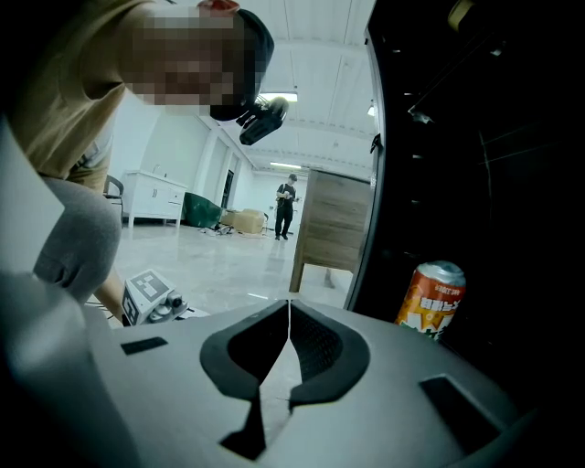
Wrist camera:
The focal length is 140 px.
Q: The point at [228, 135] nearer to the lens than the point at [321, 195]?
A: No
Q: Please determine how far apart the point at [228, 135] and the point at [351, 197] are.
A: Roughly 4.36 m
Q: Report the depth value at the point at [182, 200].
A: Roughly 2.04 m
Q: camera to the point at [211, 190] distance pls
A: Roughly 3.65 m
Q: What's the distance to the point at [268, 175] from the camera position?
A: Roughly 4.86 m
